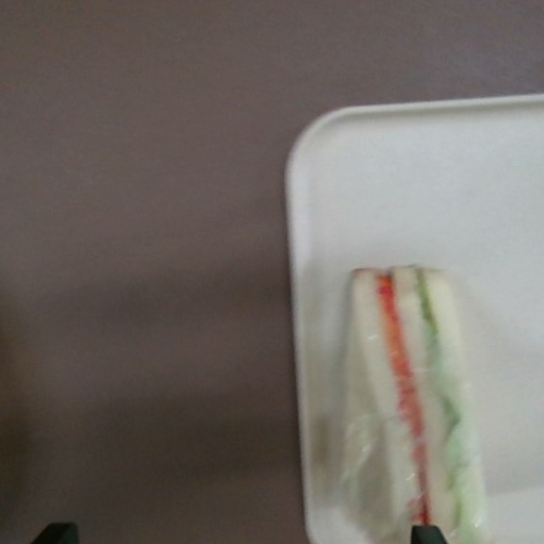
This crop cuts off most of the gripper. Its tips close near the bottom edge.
Query: the depth at the sandwich @ (415, 408)?
Result: 26.1cm
Query: Estimate how far the sandwich @ (415, 408) sits to the left or right of the gripper tips.
Result: Right: 7.0cm
